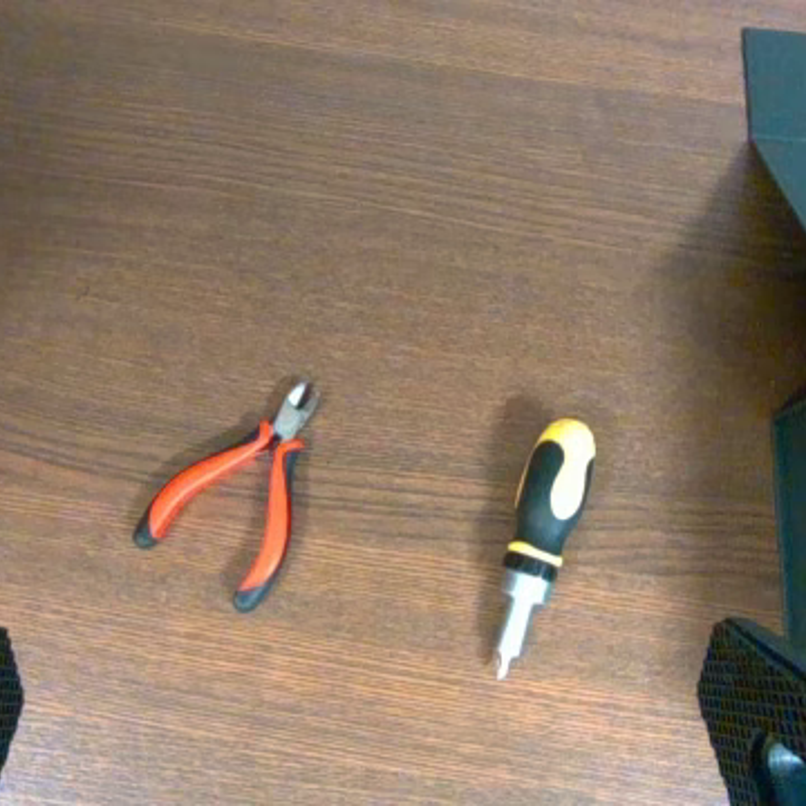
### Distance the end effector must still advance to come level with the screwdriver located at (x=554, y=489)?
Still 20.3 cm.

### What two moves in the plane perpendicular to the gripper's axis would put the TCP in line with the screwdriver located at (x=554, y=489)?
Aligning the claw with the screwdriver located at (x=554, y=489) in gripper coordinates takes 8.5 cm right and 10.4 cm down.

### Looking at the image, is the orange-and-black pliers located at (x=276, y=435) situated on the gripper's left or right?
I'd say left.

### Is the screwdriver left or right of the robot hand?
Confirmed: right.

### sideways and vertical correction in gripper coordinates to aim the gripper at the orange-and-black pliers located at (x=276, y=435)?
Move the gripper 4.1 cm left and 9.5 cm down.

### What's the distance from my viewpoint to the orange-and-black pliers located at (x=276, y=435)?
Depth: 35.0 cm.

